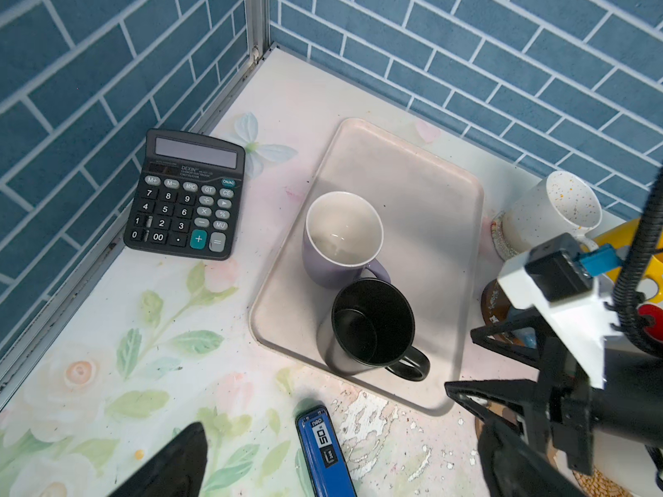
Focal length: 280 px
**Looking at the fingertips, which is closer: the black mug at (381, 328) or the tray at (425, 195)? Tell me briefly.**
the black mug

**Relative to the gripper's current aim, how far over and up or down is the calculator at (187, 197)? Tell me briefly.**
Just 18.7 centimeters to the left and 0.8 centimeters up.

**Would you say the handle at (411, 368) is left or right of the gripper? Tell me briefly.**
Confirmed: right.

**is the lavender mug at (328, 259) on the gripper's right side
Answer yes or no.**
no

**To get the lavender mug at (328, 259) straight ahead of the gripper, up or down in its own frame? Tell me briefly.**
Shift down.

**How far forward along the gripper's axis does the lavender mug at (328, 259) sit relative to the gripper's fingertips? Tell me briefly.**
Estimated 20.5 centimeters.

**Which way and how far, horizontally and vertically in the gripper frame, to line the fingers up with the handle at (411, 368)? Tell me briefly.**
It's 7.6 centimeters to the right and 13.1 centimeters down.

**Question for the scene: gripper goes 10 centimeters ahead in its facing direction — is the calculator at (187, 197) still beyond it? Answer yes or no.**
yes

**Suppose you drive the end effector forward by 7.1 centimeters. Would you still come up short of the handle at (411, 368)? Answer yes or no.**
yes

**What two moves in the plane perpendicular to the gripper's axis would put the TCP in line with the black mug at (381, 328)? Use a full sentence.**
Move the gripper 5.0 centimeters to the right and 12.1 centimeters down.

